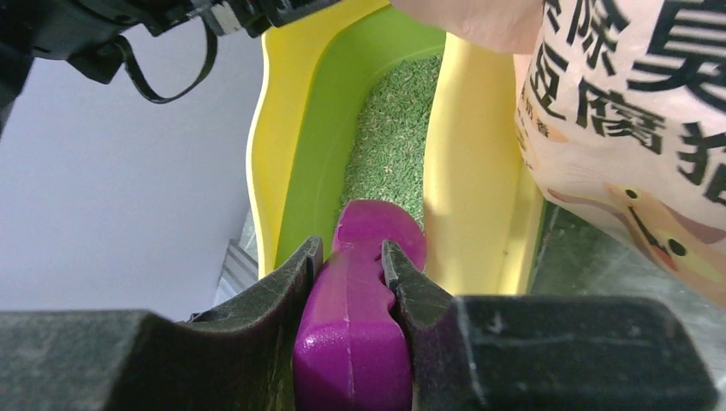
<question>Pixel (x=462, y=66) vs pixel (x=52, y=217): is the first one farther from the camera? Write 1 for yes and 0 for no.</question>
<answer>0</answer>
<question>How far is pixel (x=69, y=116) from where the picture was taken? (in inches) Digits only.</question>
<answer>19.3</answer>
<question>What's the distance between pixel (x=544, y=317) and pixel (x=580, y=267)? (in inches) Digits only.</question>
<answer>10.7</answer>
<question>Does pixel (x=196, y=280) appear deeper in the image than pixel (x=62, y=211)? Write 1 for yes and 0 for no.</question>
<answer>1</answer>
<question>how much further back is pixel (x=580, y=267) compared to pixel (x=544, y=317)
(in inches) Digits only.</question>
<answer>9.1</answer>
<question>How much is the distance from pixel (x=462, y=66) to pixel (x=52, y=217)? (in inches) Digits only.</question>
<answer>23.0</answer>
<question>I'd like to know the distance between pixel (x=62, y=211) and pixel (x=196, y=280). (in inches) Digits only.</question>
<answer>9.0</answer>
